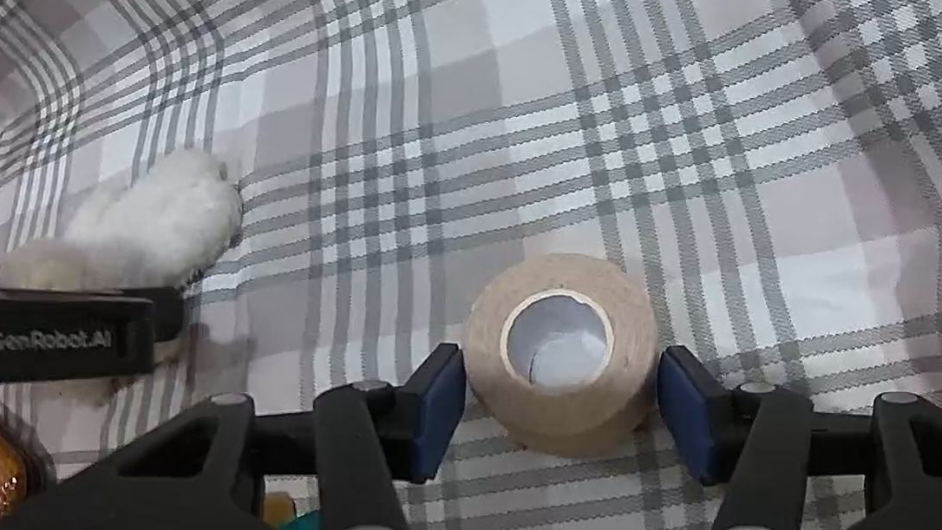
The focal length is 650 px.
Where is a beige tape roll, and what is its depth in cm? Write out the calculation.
Pixel: (564, 331)
Edge pixels: (561, 255), (561, 454)
Span in the image = 454 - 255 = 199 px
True span ~ 4.3 cm
Distance from the camera = focal length * true span / span in the image = 650 * 4.3 / 199 = 14.0 cm
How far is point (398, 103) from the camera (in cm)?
22.4
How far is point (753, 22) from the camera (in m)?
0.183
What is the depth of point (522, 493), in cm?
15.8
